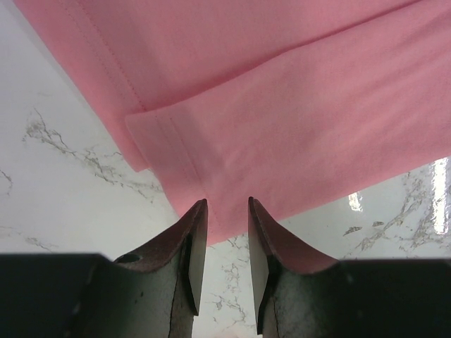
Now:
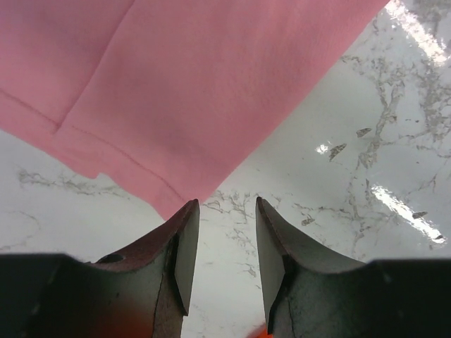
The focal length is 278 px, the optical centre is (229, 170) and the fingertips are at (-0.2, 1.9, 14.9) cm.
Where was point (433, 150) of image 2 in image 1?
[406, 252]
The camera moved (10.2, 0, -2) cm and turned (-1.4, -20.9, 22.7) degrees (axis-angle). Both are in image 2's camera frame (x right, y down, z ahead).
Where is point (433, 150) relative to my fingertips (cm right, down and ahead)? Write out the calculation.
Same point in image 1: (406, 252)
Lens distortion: small
With the camera's turn undone = (406, 252) rotated by (1.4, 20.9, -22.7) degrees = (629, 146)
Parallax in x = 629 - 433 = 196 px
Pixels from centre = 629 - 229 = 400 px
Depth = (focal length · move right - pixels from centre · move ahead) / parallax = (278 · 10.2 - 400 · (-2)) / 196 = (2835.6 - (-800)) / 196 = 3635.6 / 196 = 18.5 cm
Right of the camera ≈ 13.7 cm
Down from the camera ≈ -1.4 cm
Offset = (right, down, depth) - fingertips = (13.7, -1.4, 18.5) - (-0.2, 1.9, 14.9) = (13.9, -3.3, 3.6) cm
If I closed now, would that point be between the fingertips? no
